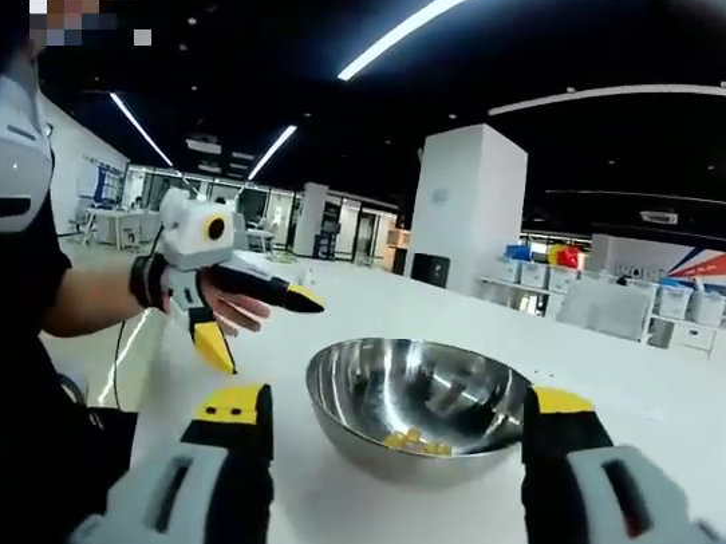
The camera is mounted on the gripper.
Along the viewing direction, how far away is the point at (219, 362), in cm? 19.4 cm.
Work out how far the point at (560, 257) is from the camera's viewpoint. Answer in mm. 2004 mm.
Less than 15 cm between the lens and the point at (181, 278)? No.
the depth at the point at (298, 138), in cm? 466.3 cm.
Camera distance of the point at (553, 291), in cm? 203.0 cm.
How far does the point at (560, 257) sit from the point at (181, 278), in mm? 2574 mm.
